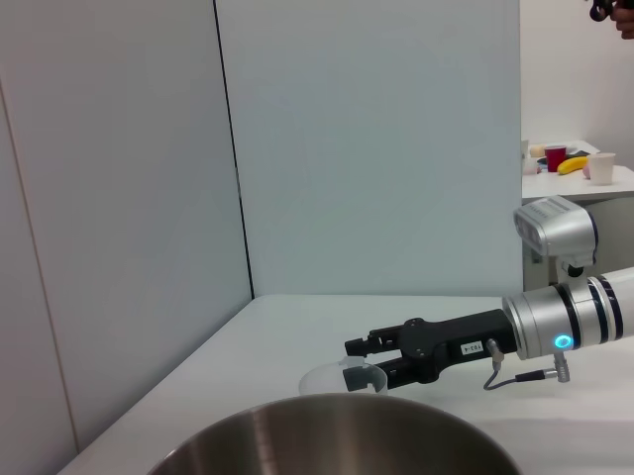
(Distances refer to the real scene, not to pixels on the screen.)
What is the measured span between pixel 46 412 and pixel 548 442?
42.7 centimetres

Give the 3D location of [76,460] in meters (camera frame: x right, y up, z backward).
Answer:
(-0.210, -0.199, -0.549)

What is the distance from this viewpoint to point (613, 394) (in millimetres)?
560

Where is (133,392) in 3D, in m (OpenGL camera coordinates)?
(-0.189, -0.163, -0.648)

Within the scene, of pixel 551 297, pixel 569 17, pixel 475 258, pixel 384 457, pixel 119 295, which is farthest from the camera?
pixel 569 17

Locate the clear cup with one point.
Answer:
[332,376]

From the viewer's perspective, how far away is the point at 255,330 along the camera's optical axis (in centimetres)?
80.7

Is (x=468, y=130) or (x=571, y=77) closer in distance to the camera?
(x=468, y=130)

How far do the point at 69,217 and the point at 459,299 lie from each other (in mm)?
517

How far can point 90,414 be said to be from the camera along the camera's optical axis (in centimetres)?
58.6

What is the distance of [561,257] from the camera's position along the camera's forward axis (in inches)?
18.57

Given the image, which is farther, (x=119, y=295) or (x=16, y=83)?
(x=119, y=295)

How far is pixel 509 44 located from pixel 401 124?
0.530 ft

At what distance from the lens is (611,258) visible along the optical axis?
1735 millimetres

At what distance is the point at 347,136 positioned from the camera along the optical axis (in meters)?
0.83

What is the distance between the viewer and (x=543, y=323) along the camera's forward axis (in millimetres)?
480

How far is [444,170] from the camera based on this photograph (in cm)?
81.2

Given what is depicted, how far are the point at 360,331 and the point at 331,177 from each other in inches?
8.93
